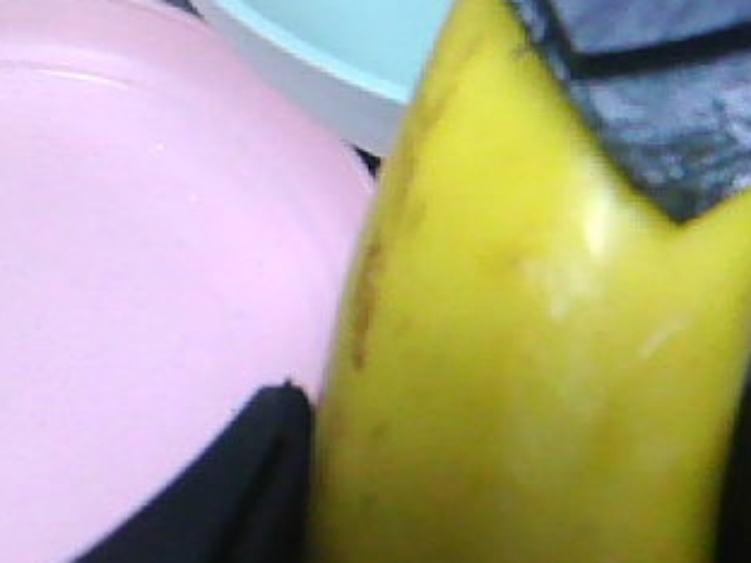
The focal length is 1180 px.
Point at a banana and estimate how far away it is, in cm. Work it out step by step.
Pixel: (540, 362)
Edge pixels: (329, 371), (729, 445)
Size in pixels = sqrt((729 - 329)^2 + (445 - 371)^2) = 407 px
Physical size: about 3.7 cm
Depth = focal length * physical size / size in pixels = 1180 * 3.7 / 407 = 10.7 cm
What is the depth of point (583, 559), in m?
0.102
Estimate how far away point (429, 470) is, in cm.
10.2
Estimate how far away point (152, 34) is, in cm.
28.8
